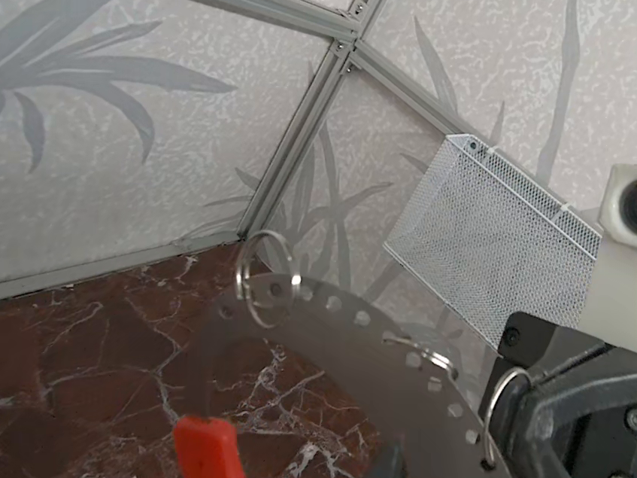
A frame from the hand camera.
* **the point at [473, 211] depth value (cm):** 71.3
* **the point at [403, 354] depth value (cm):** 12.5
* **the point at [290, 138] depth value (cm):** 89.2
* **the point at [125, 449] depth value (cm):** 59.4
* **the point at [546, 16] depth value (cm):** 62.8
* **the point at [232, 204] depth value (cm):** 92.8
